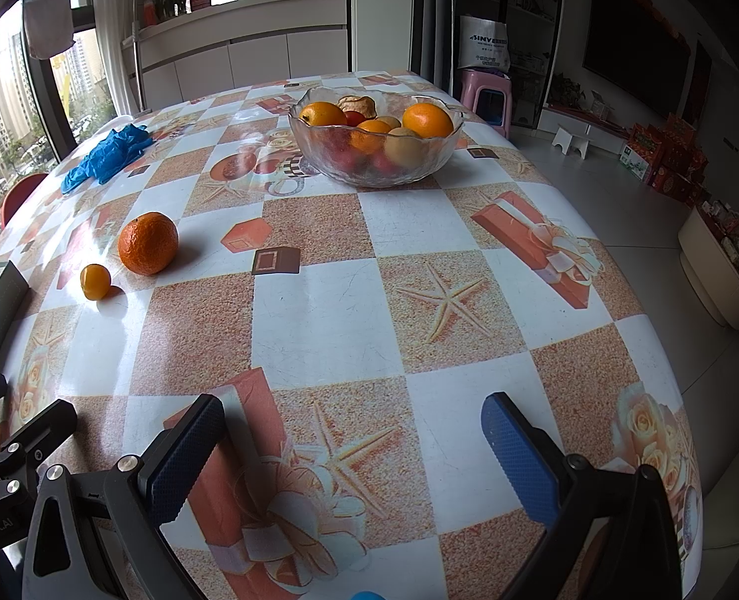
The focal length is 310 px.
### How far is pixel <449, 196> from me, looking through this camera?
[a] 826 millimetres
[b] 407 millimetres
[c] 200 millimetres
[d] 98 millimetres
[c]

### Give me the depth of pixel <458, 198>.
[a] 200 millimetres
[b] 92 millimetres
[a]

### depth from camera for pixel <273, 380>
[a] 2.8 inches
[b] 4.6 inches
[b]

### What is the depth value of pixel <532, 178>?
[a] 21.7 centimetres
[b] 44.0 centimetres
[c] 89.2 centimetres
[a]

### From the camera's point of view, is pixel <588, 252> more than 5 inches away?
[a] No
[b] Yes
[b]

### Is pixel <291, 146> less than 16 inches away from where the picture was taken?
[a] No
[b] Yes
[b]

